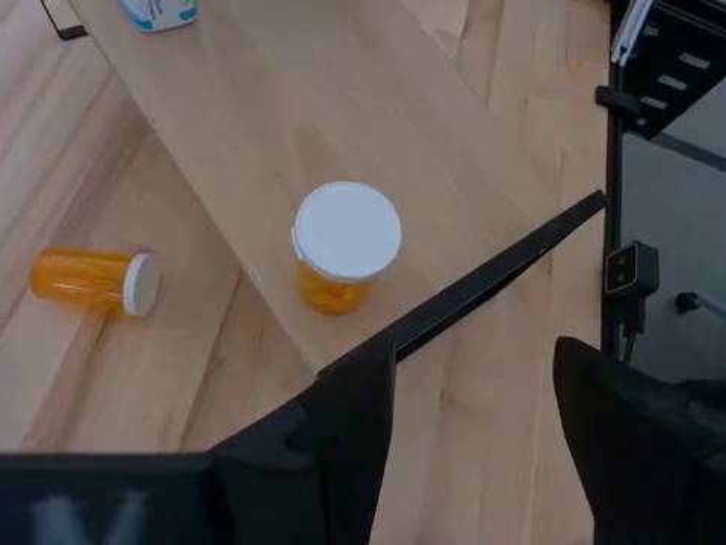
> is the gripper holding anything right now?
no, the jaws are open and there's nothing between them.
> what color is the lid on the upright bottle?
white
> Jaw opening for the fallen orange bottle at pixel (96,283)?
roughly 1.8 in
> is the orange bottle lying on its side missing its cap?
no, its cap is on
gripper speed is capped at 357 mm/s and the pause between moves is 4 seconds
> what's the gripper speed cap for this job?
the gripper speed is capped at 357 mm/s.
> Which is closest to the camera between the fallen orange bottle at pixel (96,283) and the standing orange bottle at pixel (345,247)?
The standing orange bottle is closer.
